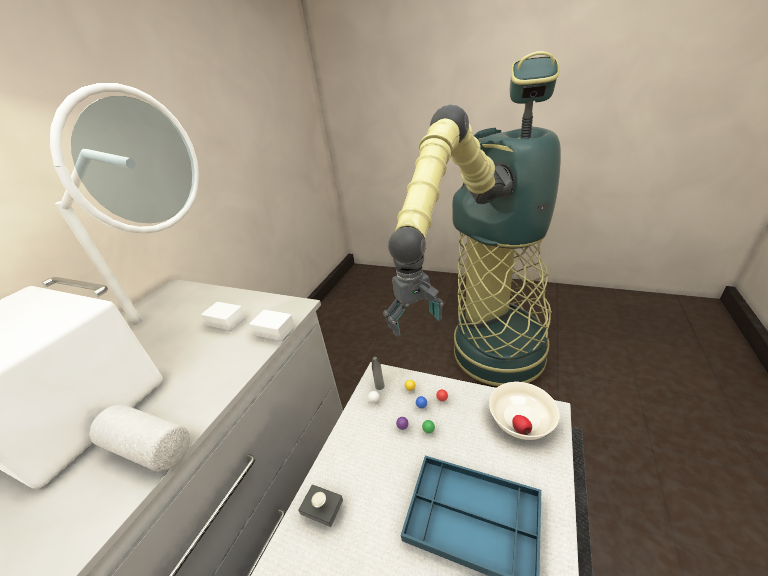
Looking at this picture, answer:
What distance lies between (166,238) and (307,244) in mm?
1201

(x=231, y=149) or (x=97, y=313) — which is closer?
(x=97, y=313)

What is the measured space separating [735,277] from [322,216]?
9.929ft

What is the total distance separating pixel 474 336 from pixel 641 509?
41.53 inches

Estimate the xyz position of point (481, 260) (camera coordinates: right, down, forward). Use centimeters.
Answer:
(49.9, -14.1, 178.8)

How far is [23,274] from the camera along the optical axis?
1241 millimetres

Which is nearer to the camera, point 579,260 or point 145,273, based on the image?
point 145,273

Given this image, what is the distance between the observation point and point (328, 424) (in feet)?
5.471

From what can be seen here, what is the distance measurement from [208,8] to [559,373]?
2.767m

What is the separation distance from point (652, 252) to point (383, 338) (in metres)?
2.008

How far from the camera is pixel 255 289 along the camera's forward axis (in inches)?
91.78

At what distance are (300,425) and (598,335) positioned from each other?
1987 mm

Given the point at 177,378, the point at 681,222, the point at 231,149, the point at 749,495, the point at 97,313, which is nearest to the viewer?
the point at 97,313

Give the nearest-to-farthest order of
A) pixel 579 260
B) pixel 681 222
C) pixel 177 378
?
pixel 177 378 → pixel 681 222 → pixel 579 260

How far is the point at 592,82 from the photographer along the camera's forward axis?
2.093 m

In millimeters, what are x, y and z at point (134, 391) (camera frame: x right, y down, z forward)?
(-758, 314, 1061)

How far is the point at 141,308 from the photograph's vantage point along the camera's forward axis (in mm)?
1564

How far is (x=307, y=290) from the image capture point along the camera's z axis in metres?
2.899

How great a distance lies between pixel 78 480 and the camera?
88.8 cm

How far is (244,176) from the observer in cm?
213.3

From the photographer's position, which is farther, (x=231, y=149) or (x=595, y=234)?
(x=595, y=234)

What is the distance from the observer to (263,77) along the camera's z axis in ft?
7.169

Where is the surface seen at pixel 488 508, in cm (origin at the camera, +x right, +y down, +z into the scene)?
(22.6, 47.6, 75.4)
